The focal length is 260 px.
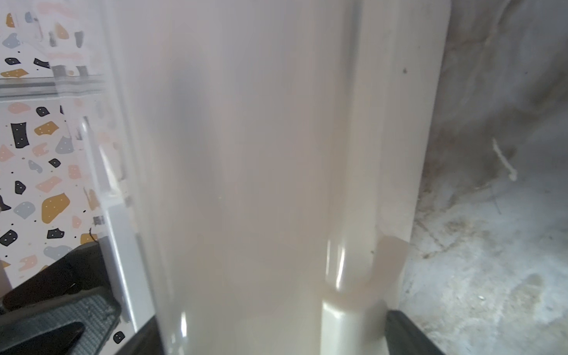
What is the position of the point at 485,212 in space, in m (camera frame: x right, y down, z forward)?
(0.092, 0.015, 0.121)

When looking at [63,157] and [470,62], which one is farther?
[63,157]

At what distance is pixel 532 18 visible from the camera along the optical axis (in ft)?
0.315

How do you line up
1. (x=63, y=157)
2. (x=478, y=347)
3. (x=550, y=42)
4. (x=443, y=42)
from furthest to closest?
1. (x=63, y=157)
2. (x=478, y=347)
3. (x=443, y=42)
4. (x=550, y=42)

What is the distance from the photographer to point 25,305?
0.367ft

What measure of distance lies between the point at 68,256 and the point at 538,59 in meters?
0.206

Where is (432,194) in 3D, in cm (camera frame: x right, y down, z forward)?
(7.6, 0.8, 13.6)

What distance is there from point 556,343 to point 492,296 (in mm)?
25

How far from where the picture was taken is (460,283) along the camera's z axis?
13.7cm

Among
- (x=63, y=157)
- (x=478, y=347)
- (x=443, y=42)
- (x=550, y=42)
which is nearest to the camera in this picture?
(x=550, y=42)

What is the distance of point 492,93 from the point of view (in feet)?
0.359

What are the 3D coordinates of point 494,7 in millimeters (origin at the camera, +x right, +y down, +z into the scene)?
(81, -61, 102)

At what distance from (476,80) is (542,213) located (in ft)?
0.186

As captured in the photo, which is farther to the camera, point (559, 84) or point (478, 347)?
point (478, 347)

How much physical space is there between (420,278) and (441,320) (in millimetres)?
23

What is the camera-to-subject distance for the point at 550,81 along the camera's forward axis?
3.81 inches

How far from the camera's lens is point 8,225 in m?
0.529

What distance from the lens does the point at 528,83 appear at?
3.97 inches

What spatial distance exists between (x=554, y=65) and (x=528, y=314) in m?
0.098

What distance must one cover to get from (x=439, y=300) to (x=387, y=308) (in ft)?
0.248

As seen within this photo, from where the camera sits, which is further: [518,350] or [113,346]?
[113,346]

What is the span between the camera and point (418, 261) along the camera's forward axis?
0.495ft

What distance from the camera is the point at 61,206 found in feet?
1.898
